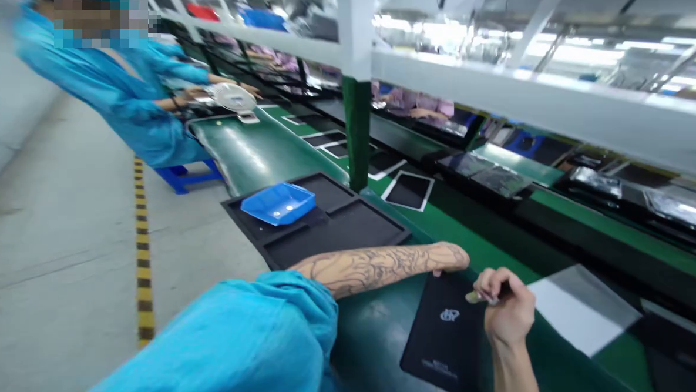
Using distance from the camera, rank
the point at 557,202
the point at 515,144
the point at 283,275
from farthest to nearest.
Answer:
the point at 515,144 → the point at 557,202 → the point at 283,275

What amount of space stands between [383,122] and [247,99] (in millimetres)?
749

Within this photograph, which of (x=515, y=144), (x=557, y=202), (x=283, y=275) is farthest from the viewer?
(x=515, y=144)

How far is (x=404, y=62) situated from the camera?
26.1cm

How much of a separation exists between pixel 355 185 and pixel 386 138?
908mm

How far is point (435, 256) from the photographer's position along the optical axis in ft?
0.905

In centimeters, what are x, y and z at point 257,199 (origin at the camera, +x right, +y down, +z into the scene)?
(-22.9, 1.1, 58.2)

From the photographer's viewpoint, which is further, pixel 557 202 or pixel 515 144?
pixel 515 144

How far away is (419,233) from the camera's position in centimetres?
47.2

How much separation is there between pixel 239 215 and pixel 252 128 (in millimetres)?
774

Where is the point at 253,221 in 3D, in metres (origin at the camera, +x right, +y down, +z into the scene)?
(-0.234, 0.090, 0.579)

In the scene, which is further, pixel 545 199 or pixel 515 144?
pixel 515 144

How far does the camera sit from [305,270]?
0.756ft

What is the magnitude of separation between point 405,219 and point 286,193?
371 mm

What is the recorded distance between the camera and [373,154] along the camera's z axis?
0.809m

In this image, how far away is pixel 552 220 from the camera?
479 mm

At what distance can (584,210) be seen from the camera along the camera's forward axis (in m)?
0.492

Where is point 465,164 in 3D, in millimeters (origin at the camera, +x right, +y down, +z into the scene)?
(521, -185, 706)

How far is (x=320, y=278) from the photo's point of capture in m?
0.220

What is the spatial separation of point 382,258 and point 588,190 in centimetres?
95.7

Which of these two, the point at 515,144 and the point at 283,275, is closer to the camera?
the point at 283,275

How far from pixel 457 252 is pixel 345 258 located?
204 mm

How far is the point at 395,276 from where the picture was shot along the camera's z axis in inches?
9.84
